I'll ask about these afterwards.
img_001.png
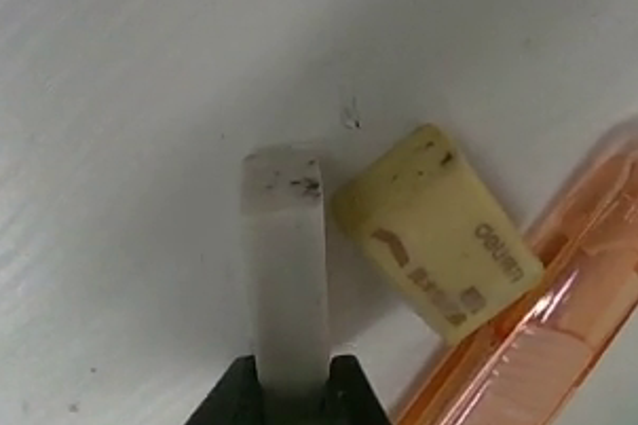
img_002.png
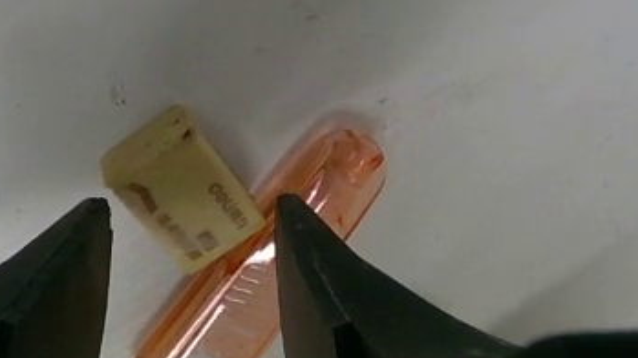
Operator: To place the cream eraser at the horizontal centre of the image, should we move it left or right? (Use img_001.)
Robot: left
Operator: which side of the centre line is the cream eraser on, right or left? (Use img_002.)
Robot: left
